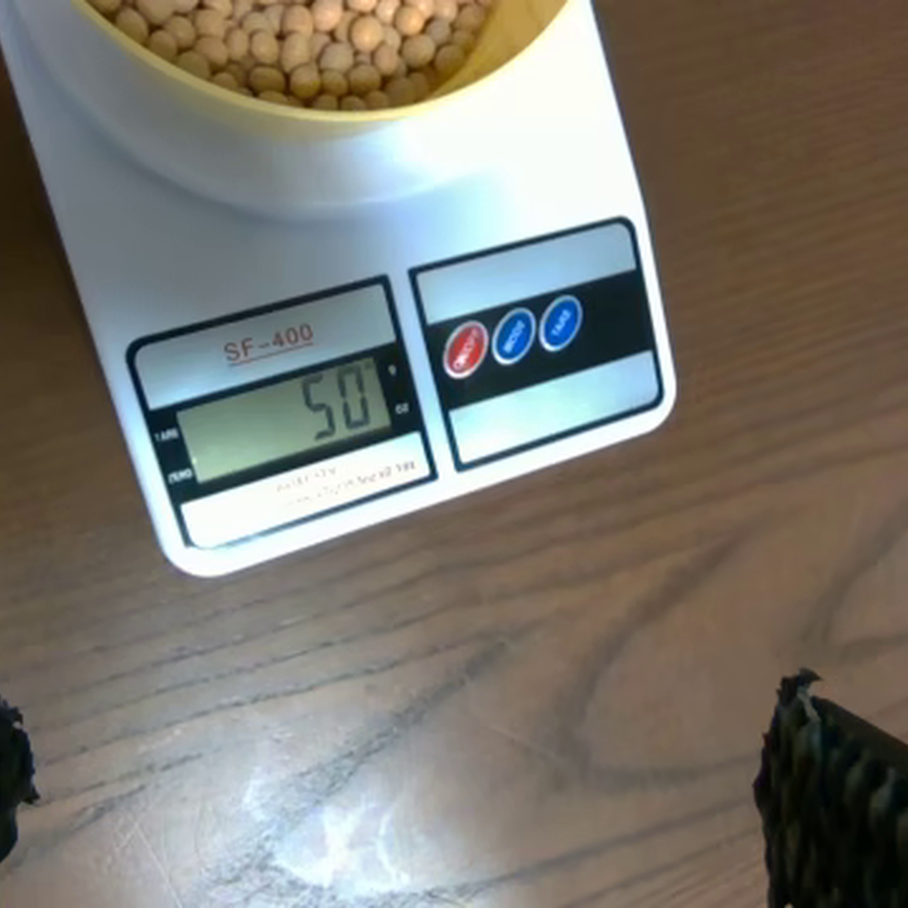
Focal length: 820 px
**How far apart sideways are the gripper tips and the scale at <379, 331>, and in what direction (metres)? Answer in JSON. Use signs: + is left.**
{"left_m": 0.005}

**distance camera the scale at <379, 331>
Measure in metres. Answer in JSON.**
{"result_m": 0.211}

